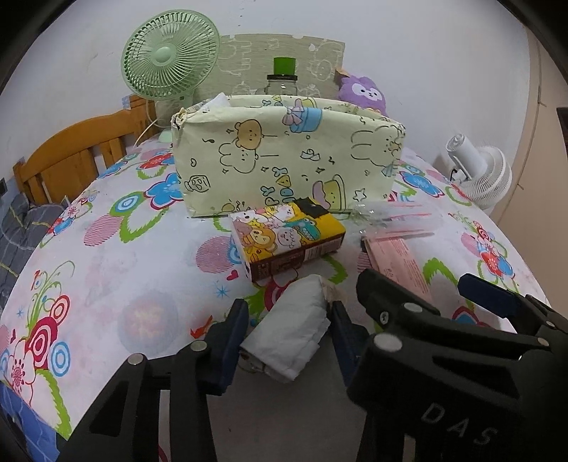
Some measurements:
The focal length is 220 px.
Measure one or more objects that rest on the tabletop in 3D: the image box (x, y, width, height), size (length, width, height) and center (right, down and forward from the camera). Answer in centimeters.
1. colorful cartoon box: [230, 198, 115, 84]; [7.2, 4.9, 2.5]; [0.0, 0.5, 15.9] cm

